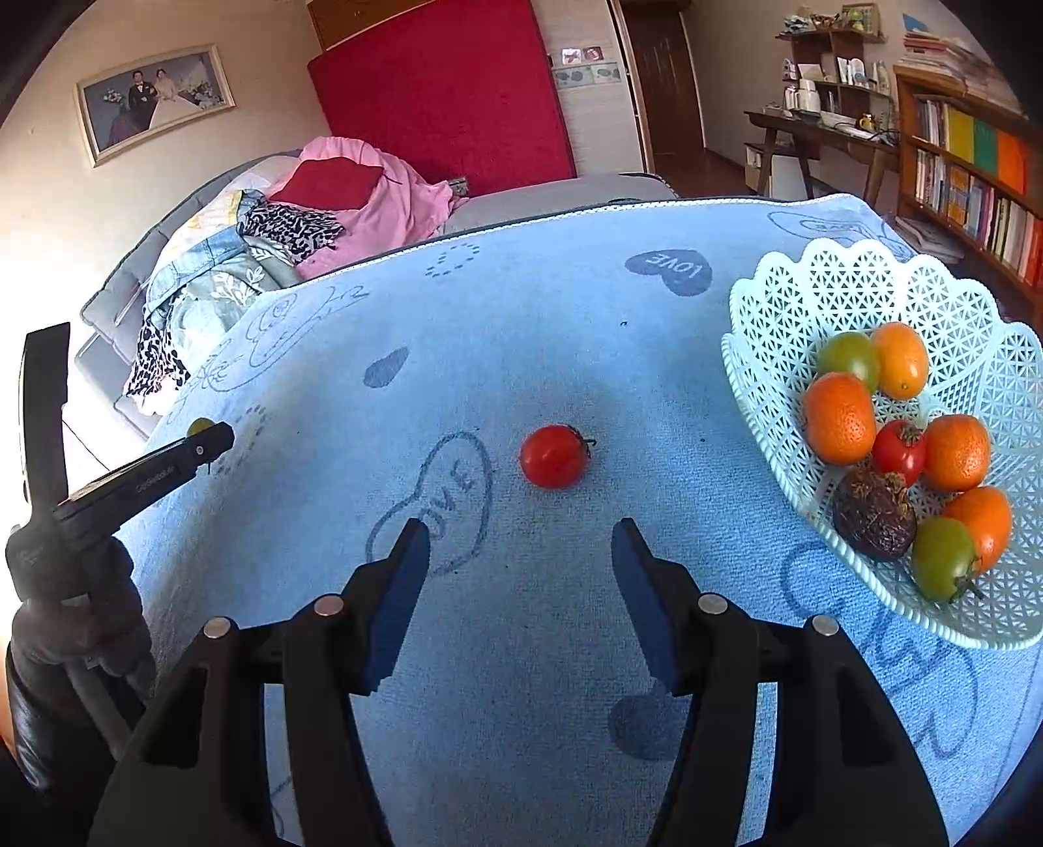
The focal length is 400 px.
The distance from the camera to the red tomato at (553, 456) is 6in.
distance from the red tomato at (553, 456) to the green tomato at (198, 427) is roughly 9in
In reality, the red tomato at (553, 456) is 1in wide.
